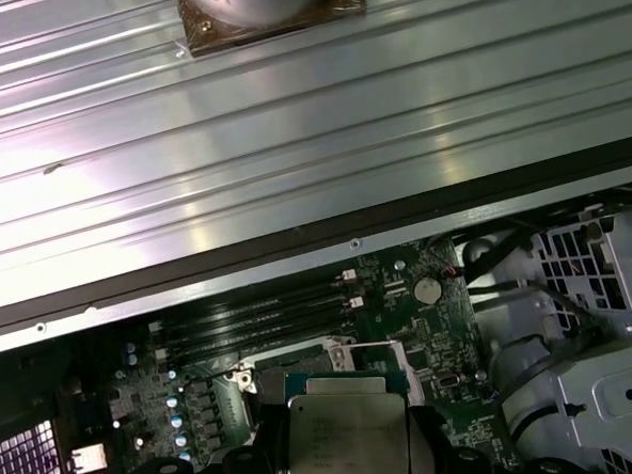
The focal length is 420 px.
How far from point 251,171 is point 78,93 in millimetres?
174

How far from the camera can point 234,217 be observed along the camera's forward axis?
1.190 feet

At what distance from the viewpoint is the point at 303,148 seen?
365mm

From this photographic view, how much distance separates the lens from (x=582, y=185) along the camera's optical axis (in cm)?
17.7

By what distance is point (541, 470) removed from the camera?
0.102m

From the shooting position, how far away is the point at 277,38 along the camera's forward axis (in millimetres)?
373

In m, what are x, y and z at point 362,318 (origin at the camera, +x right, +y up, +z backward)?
(0.035, -0.062, -0.319)

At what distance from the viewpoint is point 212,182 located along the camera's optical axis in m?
0.365

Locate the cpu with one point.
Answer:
[348, 433]

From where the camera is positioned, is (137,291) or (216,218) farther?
(216,218)

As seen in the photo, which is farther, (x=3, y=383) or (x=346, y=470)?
(x=3, y=383)

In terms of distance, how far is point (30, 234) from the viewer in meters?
0.367

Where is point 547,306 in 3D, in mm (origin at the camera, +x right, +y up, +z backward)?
(180, -54, -327)

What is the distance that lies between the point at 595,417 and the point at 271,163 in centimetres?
28.5

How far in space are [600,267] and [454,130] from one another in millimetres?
162

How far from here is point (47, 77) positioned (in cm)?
37.9

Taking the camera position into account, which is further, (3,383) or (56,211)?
(56,211)

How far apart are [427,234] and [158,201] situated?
0.264m
